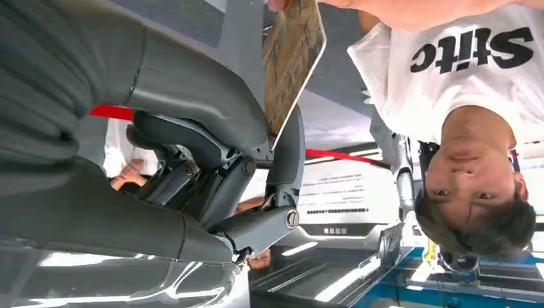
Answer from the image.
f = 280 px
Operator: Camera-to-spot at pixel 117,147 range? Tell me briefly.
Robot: Roughly 1.86 metres from the viewpoint.
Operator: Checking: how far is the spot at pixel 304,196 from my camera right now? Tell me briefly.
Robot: I'd estimate 8.14 metres.
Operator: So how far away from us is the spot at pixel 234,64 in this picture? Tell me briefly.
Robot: Looks like 1.38 metres.
